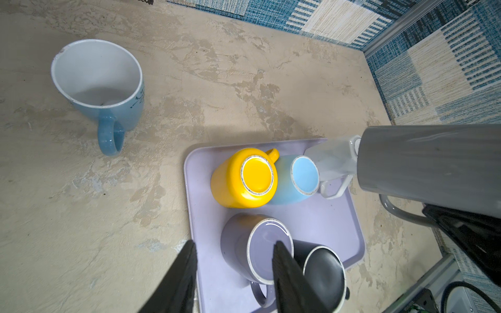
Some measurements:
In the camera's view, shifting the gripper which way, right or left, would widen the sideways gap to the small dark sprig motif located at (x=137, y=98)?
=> right
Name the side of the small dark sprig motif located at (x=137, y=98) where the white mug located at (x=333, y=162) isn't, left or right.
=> left
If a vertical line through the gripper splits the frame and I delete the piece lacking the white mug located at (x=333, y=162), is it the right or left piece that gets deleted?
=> left
